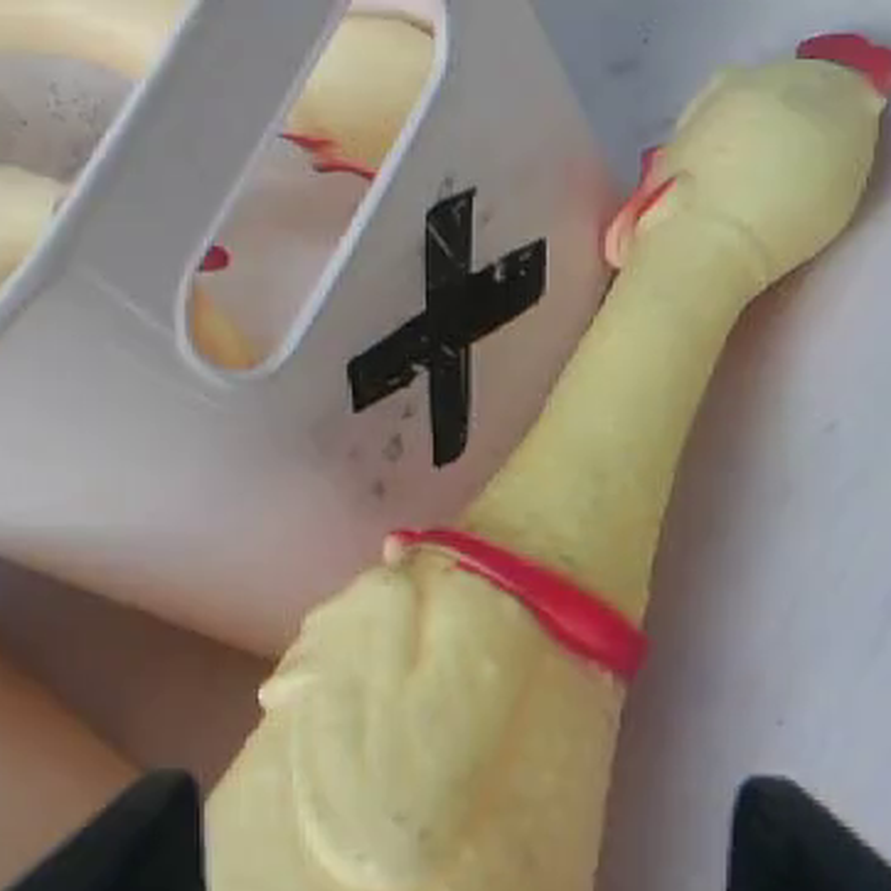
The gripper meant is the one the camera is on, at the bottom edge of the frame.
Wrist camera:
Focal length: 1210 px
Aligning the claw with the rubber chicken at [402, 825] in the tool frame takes 1.0 cm to the left and 3.4 cm down.
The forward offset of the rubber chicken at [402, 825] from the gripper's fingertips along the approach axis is 5.7 cm.
